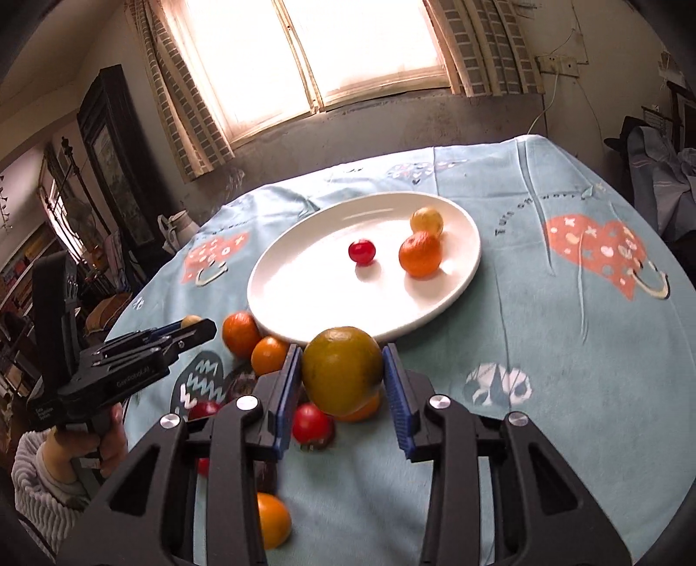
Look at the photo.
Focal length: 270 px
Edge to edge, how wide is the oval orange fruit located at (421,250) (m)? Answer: 0.041 meters
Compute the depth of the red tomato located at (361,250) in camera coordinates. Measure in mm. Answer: 288 millimeters
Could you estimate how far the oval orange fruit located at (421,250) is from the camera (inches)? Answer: 9.3 inches
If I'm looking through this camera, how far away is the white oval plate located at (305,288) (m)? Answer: 0.304 meters
